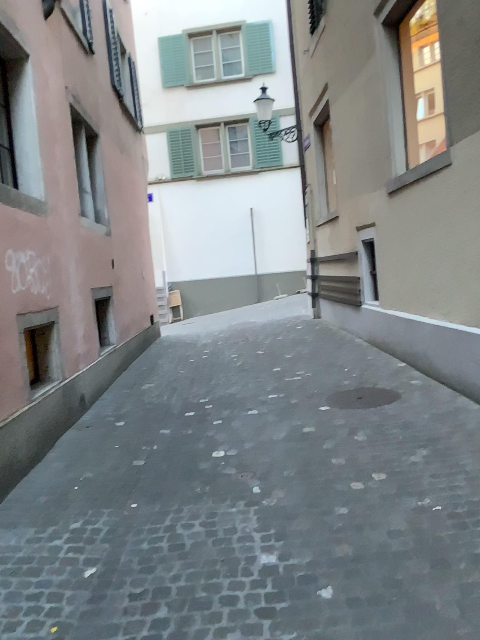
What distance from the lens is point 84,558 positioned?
2906 mm

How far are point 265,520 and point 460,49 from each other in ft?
12.3

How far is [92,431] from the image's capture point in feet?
16.2

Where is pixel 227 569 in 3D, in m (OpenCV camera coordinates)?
(-0.06, 1.16, 2.70)

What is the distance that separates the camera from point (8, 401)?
3849mm

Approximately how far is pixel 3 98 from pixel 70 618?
3593mm

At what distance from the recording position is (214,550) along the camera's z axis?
2.89 m

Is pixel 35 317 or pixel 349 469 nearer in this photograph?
pixel 349 469

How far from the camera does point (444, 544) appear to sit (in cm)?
269

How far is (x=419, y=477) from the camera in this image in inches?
136

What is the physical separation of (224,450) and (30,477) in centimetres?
138

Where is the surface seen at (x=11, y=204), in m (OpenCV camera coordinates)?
(-1.66, -0.84, 4.15)

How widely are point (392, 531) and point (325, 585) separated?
55cm

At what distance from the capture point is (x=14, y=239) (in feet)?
13.6

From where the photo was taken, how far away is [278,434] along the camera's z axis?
4.53m

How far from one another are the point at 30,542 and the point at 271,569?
4.30 ft

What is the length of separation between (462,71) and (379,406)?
278cm

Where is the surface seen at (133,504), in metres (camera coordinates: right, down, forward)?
(-0.65, 1.12, 3.51)

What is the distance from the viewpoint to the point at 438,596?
7.66 feet
